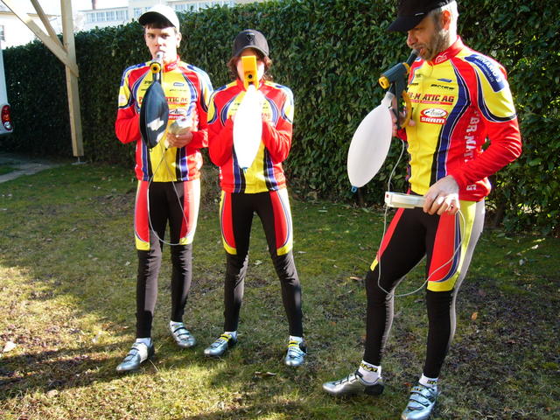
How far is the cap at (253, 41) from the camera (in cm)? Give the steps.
Endpoints: (232, 45), (268, 44)
Real size ≈ 16.9 cm
Size in the image = √((268 − 232)² + (45 − 44)²) = 36 px
Focal length ≈ 570 px
Distance from the camera = focal length × real size ÷ size in the image = 570 × 16.9 ÷ 36 = 267.6 cm
